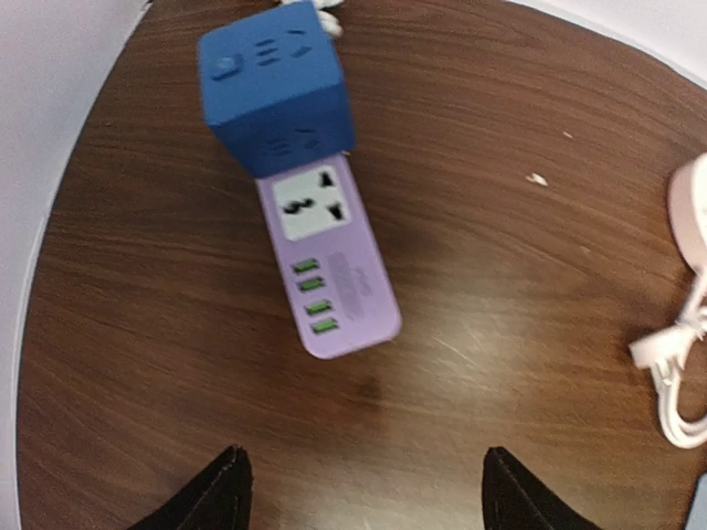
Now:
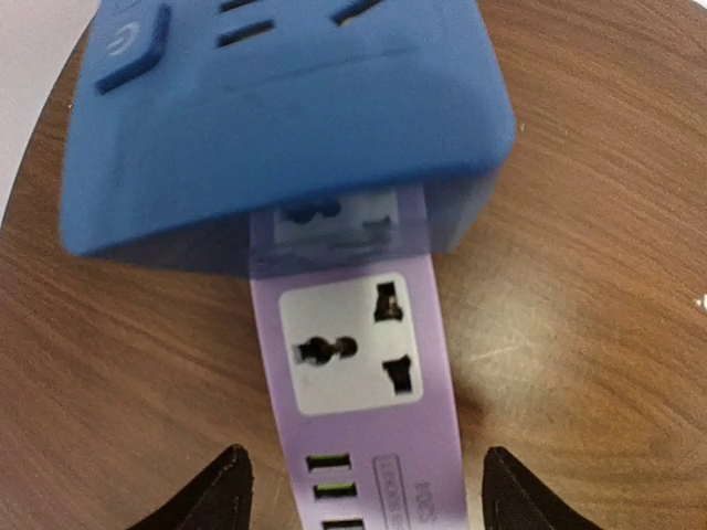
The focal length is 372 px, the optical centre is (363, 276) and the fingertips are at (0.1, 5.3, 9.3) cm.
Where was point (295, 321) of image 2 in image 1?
[281, 195]
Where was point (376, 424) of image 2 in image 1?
[328, 238]
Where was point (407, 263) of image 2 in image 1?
[330, 159]
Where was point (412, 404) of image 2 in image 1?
[345, 225]
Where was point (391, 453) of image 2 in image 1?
[339, 252]
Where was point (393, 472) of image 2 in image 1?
[341, 264]
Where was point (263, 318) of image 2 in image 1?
[265, 196]
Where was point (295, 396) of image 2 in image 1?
[284, 232]
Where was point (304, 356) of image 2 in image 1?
[287, 210]
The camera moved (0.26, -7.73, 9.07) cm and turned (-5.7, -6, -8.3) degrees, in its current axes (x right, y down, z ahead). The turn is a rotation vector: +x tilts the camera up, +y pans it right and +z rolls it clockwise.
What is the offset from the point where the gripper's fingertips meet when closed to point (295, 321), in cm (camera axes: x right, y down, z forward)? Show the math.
Match in image 1: (281, 195)
Lens distortion: small
Without the rotation = (281, 195) rotated by (5.7, 6, 8.3) degrees = (335, 149)
Shift in y = 149 - 321 = -172 px
Pixels from centre = 149 - 276 = -127 px
Depth = (focal length × move down - pixels from centre × move ahead) / shift = (372 × (-7.73) - (-127) × 9.07) / (-172) = (-2875.56 - (-1151.89)) / (-172) = -1723.67 / (-172) = 10.0 cm
Right of the camera = (x - centre x) × depth / focal length = (295 - 363) × 10.0 / 372 = -1.8 cm
Down from the camera = (y - centre y) × depth / focal length = (321 - 276) × 10.0 / 372 = 1.2 cm
From the fingertips = (right, down, depth) - fingertips = (-1.8, 1.2, 10.0) - (0.1, 5.3, 9.3) = (-1.9, -4.1, 0.7) cm
Would the fingertips close on that exact spot? no
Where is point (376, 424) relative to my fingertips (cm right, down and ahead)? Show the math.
Match in image 1: (328, 238)
Lens distortion: small
Without the rotation = (328, 238) rotated by (5.7, 6, 8.3) degrees = (375, 198)
Shift in y = 198 - 424 = -226 px
Pixels from centre = 198 - 276 = -78 px
Depth = (focal length × move down - pixels from centre × move ahead) / shift = (372 × (-7.73) - (-78) × 9.07) / (-226) = (-2875.56 - (-707.46)) / (-226) = -2168.1 / (-226) = 9.6 cm
Right of the camera ≈ 0.4 cm
Down from the camera ≈ 4.0 cm
From the fingertips = (right, down, depth) - fingertips = (0.4, 4.0, 9.6) - (0.1, 5.3, 9.3) = (0.3, -1.3, 0.3) cm
Would the fingertips close on that exact spot? maybe
